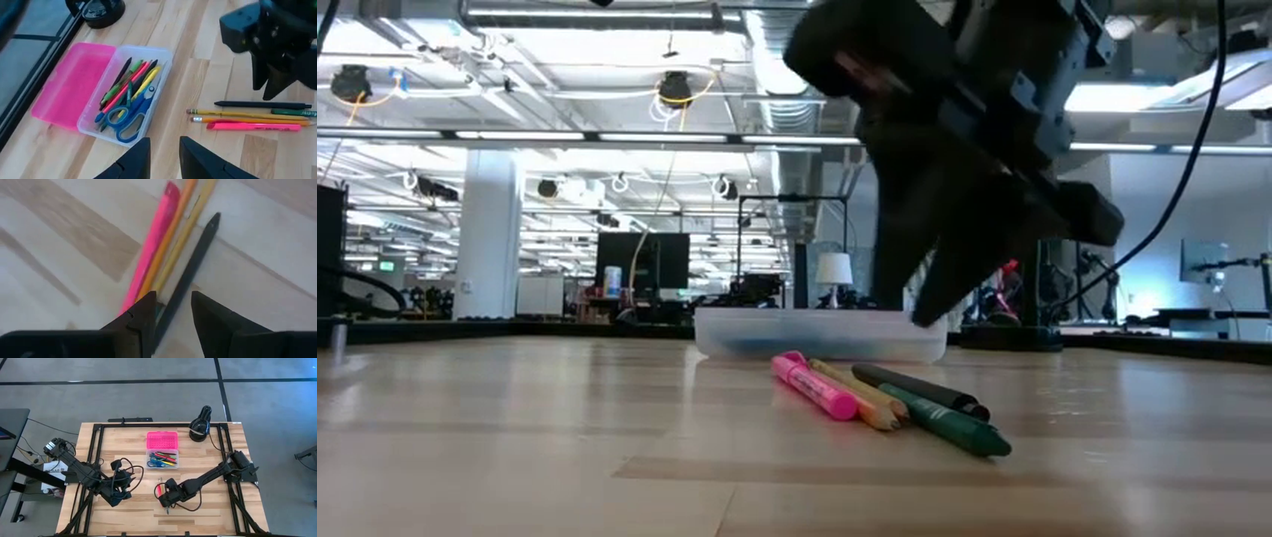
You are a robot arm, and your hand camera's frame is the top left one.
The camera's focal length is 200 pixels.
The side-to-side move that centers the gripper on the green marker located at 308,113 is 23.9 cm right.
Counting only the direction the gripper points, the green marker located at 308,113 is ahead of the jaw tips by 19.6 cm.
